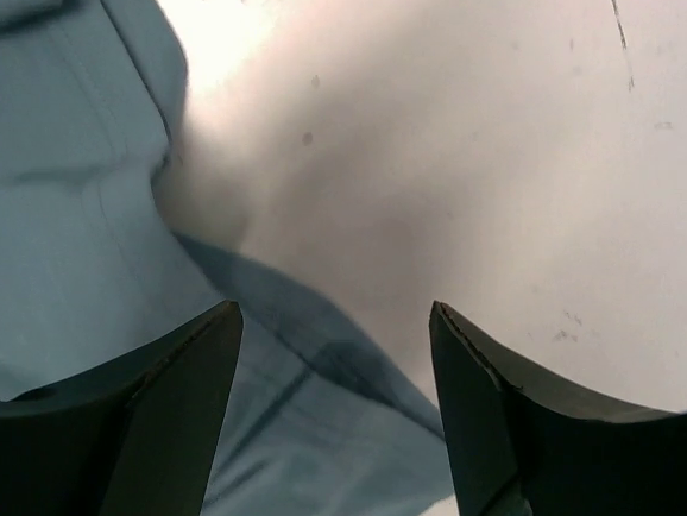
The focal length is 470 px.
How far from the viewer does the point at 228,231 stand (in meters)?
0.201

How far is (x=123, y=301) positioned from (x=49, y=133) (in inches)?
2.86

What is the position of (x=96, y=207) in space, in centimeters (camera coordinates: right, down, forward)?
(-9.9, -2.0, 18.8)

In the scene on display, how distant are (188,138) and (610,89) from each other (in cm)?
18.6

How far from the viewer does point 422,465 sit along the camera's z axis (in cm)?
27.2

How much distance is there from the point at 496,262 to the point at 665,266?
104mm

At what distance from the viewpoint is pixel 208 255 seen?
7.98 inches

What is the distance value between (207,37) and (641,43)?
18.5cm

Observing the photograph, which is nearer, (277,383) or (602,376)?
(277,383)

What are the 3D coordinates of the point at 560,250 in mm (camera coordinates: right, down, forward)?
(111, -4, 234)

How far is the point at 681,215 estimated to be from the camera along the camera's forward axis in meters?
0.240

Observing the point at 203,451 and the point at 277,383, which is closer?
the point at 203,451

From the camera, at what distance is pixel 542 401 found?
0.072 meters

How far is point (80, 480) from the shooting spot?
64mm

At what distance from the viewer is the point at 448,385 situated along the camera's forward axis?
123 millimetres

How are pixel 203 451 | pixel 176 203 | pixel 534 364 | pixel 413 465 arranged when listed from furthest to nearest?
pixel 413 465
pixel 176 203
pixel 203 451
pixel 534 364

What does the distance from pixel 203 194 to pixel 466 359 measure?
13.3 cm

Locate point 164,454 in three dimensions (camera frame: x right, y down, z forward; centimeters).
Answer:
(-3.5, 3.9, 9.2)

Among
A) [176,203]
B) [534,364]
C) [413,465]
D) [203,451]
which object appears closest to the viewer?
[534,364]

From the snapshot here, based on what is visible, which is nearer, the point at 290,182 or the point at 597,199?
the point at 290,182

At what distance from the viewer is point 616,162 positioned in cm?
22.1

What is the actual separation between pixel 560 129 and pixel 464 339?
0.145m

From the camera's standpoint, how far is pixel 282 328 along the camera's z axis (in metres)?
0.222
